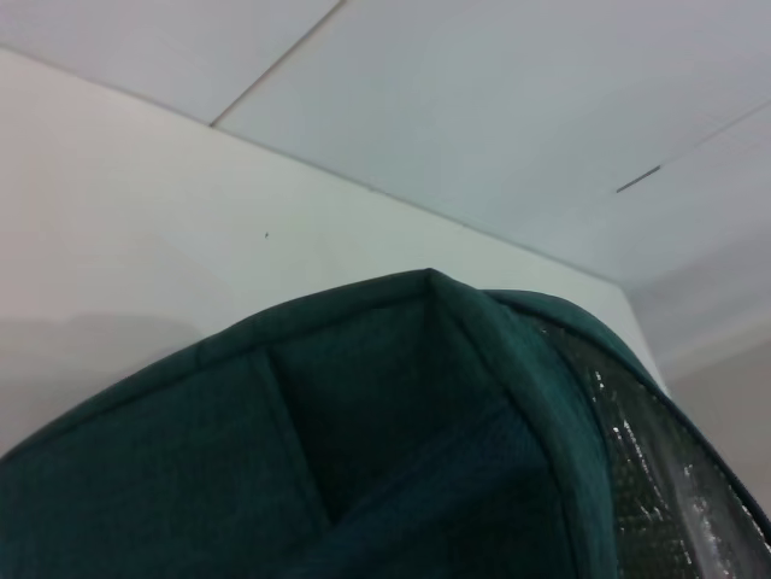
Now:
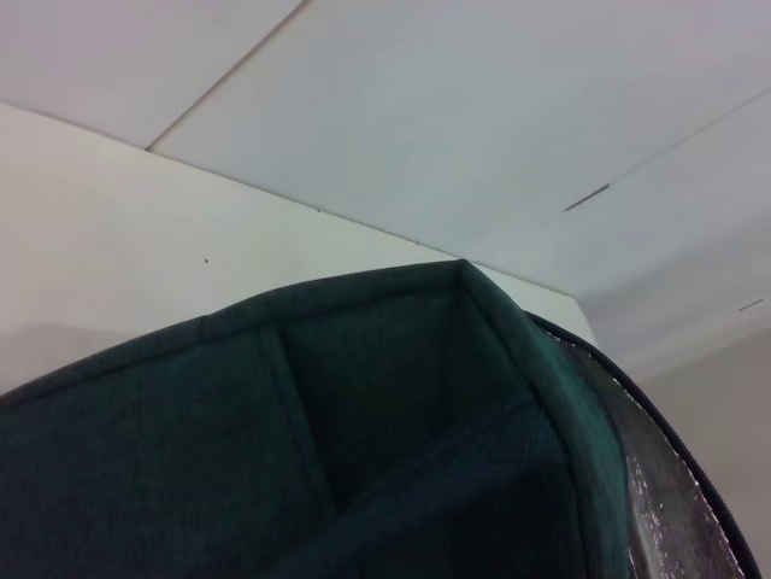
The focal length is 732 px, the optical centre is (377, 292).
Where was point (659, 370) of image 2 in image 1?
[703, 365]
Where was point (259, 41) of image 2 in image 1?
[321, 18]
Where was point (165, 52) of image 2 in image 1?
[232, 28]
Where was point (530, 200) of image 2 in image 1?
[579, 183]
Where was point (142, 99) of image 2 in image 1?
[208, 75]
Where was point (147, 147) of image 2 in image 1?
[211, 123]
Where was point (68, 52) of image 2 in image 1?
[140, 28]
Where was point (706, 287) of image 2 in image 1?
[755, 278]
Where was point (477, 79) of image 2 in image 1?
[532, 56]
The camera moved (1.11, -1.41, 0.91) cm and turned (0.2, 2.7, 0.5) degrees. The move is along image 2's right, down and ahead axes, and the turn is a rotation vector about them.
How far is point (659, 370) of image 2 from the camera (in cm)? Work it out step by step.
Match in image 1: (703, 365)
Lens distortion: small
With the camera's turn undone = (703, 365) rotated by (-0.2, -2.7, -0.5) degrees = (663, 363)
Shift in y = 363 − 370 = -7 px, too small to triangulate
Depth by eye ≈ 150.3 cm
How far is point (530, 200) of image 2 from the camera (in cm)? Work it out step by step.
Match in image 1: (579, 183)
Lens distortion: small
With the camera's turn undone = (579, 183) rotated by (-0.2, -2.7, -0.5) degrees = (541, 185)
Shift in y = 185 − 200 = -15 px
Pixels from centre = 185 − 292 = -107 px
Depth = (focal length × move down − pixels from centre × move ahead) ÷ shift = (732 × (-1.41) − (-107) × 0.91) ÷ (-15) = (-1032.12 − (-97.37)) ÷ (-15) = -934.75 ÷ (-15) = 62.3 cm
